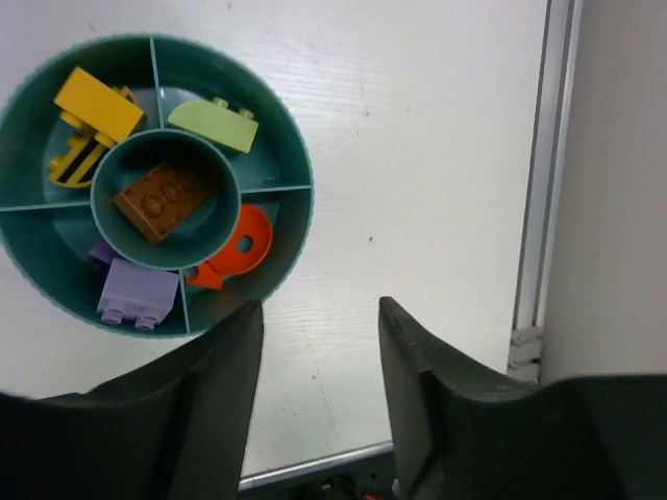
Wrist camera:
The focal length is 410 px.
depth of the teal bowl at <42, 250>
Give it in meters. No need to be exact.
0.21 m from the camera.
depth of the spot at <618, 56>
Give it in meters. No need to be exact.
0.39 m from the camera.
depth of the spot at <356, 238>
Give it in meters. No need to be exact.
0.35 m from the camera.
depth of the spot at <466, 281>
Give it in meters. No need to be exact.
0.40 m from the camera.
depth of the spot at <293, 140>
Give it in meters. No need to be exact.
0.23 m from the camera.
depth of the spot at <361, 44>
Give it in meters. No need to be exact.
0.32 m from the camera.
